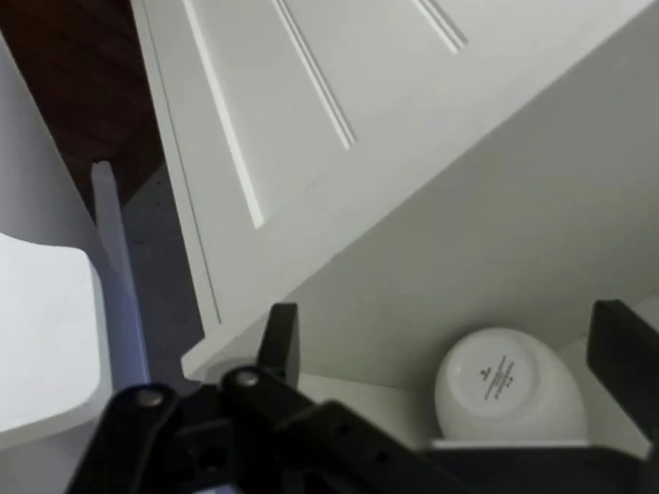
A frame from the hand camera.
Operator: Measure how far the bottom shelf at pixel <473, 231> and the white mug at pixel <511, 390> are from each other.
Options: 130mm | 45mm | 222mm | 76mm
Robot: 130mm
Operator: Measure how far the surface at <288, 157> and the surface at <304, 129> are from each other. No need to be exact.
Robot: 17mm
Operator: Measure how far the surface at <250, 232> and the surface at <541, 134> are from each other.
Options: 145mm | 94mm
Robot: 145mm
Operator: Measure how far the surface at <271, 151> and the surface at <458, 395> are from each other.
Options: 191mm | 100mm
Robot: 191mm
